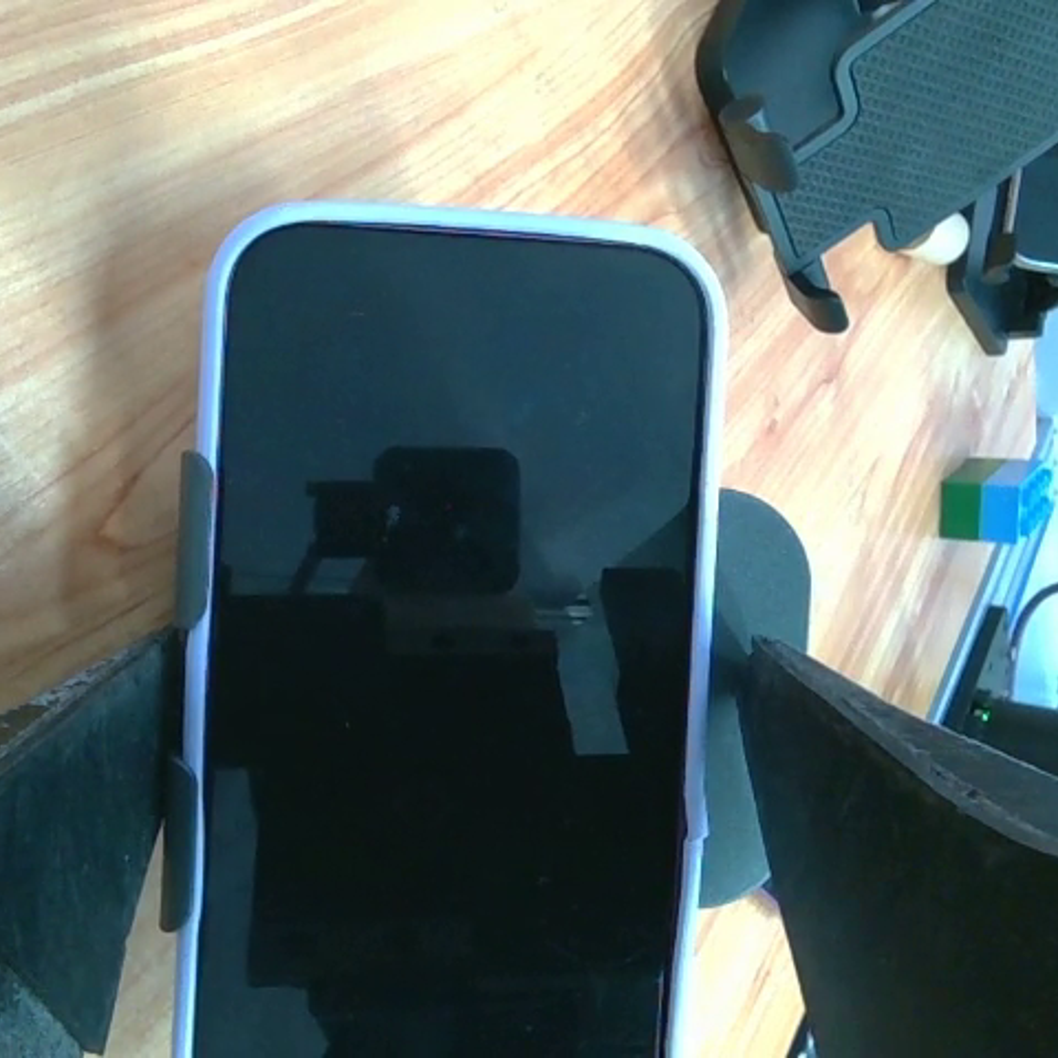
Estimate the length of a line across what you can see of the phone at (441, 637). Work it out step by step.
True size ~ 7.4 cm
Endpoints: (194, 627), (709, 648)
Size in the image = sqrt((709 - 194)**2 + (648 - 627)**2) = 515 px
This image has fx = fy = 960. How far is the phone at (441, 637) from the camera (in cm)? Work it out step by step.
Distance from the camera = focal length * true size / size in the image = 960 * 7.4 / 515 = 13.8 cm
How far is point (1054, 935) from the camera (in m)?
0.07
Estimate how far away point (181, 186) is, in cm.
14.9
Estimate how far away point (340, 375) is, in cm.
13.2
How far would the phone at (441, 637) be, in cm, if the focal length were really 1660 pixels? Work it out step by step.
Distance from the camera = focal length * true size / size in the image = 1660 * 7.4 / 515 = 23.9 cm
